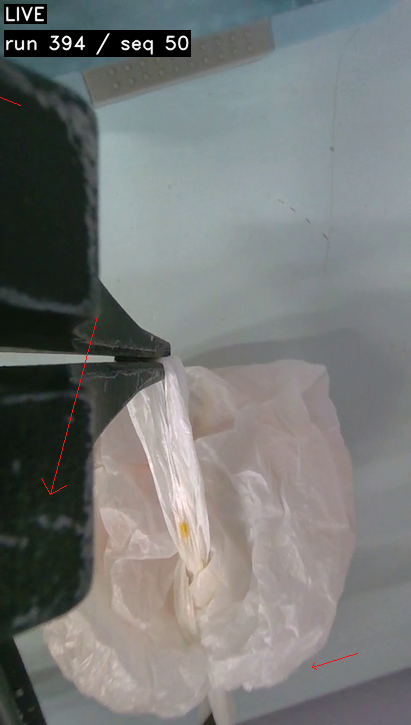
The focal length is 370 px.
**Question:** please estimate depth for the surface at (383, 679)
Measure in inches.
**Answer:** ~25.8in.

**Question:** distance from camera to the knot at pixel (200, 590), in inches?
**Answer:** ~7.4in.

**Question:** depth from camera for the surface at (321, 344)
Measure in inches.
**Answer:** ~12.6in.

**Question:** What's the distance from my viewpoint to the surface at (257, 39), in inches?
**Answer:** ~5.9in.

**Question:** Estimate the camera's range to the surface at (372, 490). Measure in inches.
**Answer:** ~16.5in.

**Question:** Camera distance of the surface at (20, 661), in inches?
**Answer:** ~15.9in.

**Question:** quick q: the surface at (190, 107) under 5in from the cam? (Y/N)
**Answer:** N.

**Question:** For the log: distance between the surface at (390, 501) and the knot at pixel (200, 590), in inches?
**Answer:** ~13.2in.

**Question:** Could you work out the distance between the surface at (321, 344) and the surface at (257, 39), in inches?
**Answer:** ~8.6in.

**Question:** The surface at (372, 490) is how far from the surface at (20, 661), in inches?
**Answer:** ~17.2in.

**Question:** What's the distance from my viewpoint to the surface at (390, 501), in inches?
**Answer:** ~17.1in.

